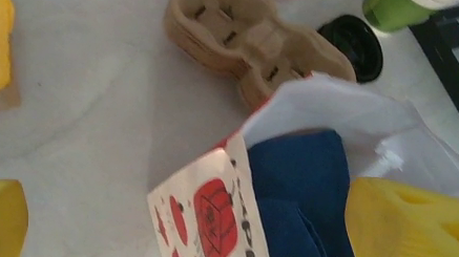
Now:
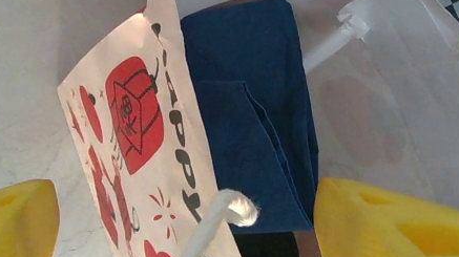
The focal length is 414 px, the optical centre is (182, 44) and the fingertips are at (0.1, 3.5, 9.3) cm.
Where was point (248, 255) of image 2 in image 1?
out of view
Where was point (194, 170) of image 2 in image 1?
out of view
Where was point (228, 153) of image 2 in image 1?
[284, 256]
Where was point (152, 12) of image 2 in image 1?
[230, 151]
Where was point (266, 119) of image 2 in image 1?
[313, 232]
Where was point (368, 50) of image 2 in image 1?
[406, 178]
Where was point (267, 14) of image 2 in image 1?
[321, 144]
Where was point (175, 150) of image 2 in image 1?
[245, 250]
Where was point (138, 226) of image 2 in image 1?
out of view
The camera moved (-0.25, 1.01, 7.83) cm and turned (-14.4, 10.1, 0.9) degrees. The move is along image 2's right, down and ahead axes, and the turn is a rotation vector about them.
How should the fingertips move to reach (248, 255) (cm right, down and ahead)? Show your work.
In image 1: out of view, so can't triangulate
Depth by eye ≈ 23.4 cm
Right of the camera ≈ 3.8 cm
Down from the camera ≈ 12.1 cm
From the fingertips = (right, down, depth) − fingertips = (3.8, 12.1, 23.4) − (0.1, 3.5, 9.3) = (3.7, 8.6, 14.1) cm
Between the fingers? no
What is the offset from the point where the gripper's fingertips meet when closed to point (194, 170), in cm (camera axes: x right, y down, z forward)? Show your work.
In image 1: out of view, so can't triangulate
Depth by eye ≈ 13.0 cm
Right of the camera = (x − centre x) × depth ÷ focal length = (194 − 182) × 13.0 ÷ 414 = 0.4 cm
Down from the camera = (y − centre y) × depth ÷ focal length = (170 − 44) × 13.0 ÷ 414 = 4.0 cm
From the fingertips = (right, down, depth) − fingertips = (0.4, 4.0, 13.0) − (0.1, 3.5, 9.3) = (0.3, 0.5, 3.7) cm
Between the fingers? no
